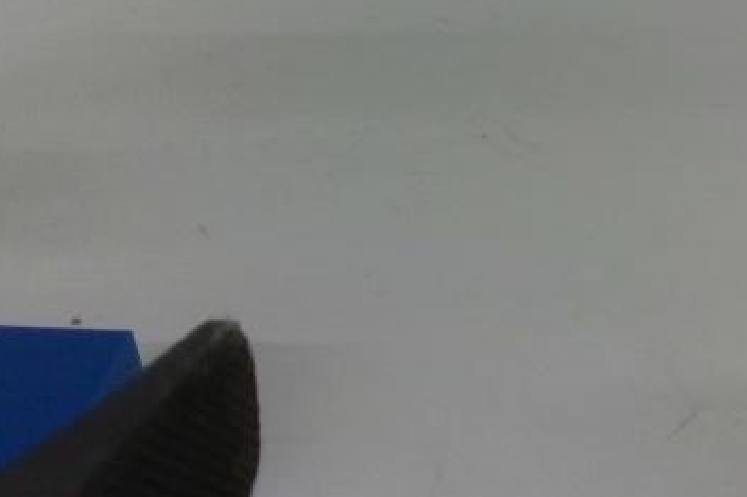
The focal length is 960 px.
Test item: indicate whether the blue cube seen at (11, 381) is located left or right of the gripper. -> left
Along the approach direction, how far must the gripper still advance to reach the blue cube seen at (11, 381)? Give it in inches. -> 4.3 in
